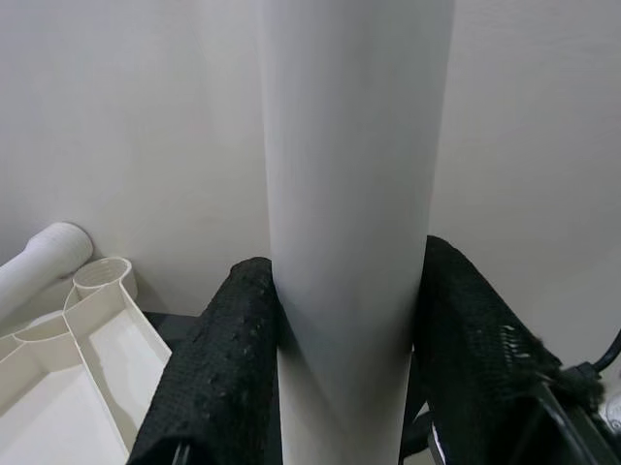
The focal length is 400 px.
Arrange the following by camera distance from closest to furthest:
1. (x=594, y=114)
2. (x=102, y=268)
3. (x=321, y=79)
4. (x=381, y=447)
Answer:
(x=321, y=79), (x=381, y=447), (x=594, y=114), (x=102, y=268)

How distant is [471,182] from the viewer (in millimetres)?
354

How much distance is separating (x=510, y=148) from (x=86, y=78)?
0.381 meters

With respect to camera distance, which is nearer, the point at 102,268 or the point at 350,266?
the point at 350,266

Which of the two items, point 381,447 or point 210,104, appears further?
point 210,104

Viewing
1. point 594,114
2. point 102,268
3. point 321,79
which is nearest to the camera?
point 321,79

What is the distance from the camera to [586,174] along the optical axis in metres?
0.338

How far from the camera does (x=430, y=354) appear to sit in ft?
0.248

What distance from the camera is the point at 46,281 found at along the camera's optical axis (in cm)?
44.8

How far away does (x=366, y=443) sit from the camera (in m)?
0.089

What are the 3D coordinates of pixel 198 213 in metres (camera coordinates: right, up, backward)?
(-0.117, 0.020, -0.406)

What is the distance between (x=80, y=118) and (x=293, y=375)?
1.272ft

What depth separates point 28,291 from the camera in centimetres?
43.5

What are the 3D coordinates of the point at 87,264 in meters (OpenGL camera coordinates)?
(-0.266, -0.037, -0.464)

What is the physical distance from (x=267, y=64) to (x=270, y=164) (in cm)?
1.7

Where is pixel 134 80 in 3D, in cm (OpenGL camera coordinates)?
(-15.8, 13.6, -34.8)

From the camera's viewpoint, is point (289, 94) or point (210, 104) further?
point (210, 104)

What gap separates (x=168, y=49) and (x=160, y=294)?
0.903ft

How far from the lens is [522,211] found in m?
0.362

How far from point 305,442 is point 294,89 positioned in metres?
0.079

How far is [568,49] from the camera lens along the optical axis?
0.294 m

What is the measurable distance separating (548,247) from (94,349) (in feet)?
1.555

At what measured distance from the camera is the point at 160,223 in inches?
16.49
